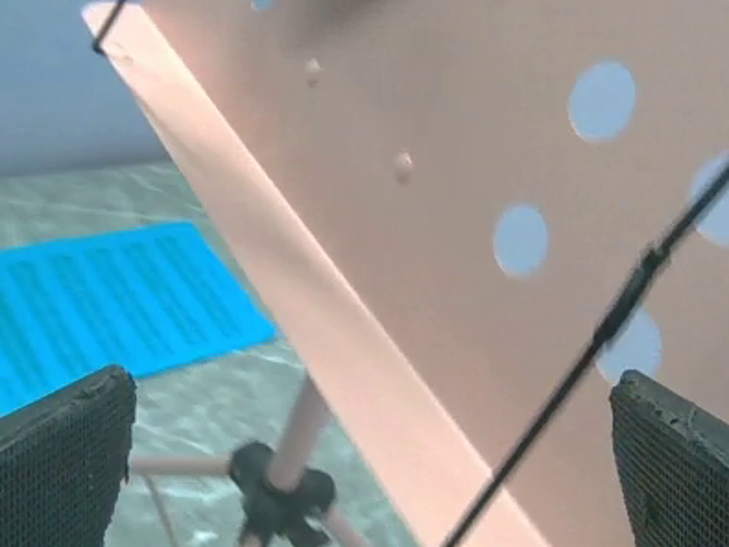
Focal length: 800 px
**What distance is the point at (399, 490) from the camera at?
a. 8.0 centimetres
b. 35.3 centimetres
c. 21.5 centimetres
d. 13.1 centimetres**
c

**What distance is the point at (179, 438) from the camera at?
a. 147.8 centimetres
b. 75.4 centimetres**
b

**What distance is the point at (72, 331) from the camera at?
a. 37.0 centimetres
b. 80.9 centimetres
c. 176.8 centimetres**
b

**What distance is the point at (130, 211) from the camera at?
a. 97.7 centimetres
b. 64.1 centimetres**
a

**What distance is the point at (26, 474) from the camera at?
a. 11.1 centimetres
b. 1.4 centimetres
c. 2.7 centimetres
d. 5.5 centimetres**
a

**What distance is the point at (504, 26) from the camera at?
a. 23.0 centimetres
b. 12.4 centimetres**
a

